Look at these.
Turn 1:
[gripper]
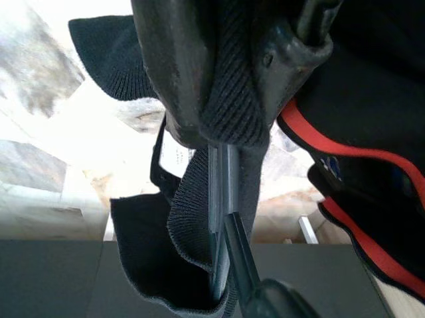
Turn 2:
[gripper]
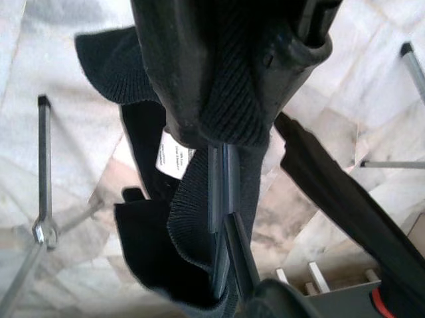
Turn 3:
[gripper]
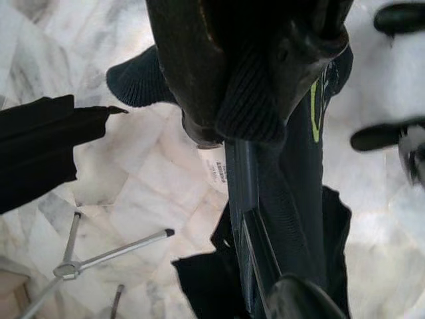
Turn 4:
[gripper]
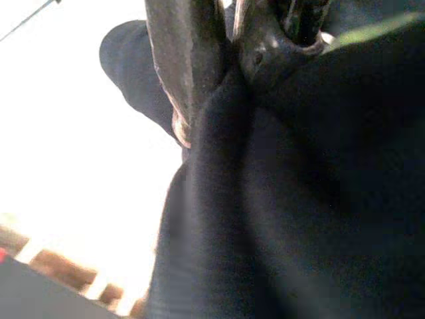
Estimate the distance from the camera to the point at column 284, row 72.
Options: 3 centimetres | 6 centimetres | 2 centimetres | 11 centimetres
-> 6 centimetres
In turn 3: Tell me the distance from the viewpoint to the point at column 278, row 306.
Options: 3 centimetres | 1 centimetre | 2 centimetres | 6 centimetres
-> 6 centimetres
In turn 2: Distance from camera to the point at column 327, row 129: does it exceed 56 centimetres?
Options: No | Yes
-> Yes
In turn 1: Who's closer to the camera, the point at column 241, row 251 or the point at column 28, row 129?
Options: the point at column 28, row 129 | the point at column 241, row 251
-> the point at column 241, row 251
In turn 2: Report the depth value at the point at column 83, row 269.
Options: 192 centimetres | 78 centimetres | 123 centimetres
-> 123 centimetres
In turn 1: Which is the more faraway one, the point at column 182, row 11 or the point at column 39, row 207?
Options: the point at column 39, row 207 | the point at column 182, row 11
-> the point at column 39, row 207
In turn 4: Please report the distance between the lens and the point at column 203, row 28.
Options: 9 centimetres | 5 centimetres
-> 5 centimetres
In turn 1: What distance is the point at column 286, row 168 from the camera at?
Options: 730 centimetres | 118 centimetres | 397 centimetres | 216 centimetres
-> 118 centimetres
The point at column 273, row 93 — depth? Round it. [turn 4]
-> 6 centimetres
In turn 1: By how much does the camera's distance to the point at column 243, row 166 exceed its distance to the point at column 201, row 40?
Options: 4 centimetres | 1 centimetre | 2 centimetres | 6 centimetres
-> 2 centimetres
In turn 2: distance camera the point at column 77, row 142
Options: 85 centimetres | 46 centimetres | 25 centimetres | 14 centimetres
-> 85 centimetres
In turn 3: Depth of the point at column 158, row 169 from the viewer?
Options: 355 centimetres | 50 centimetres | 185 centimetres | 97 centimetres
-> 97 centimetres
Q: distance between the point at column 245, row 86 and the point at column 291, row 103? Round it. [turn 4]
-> 1 centimetre
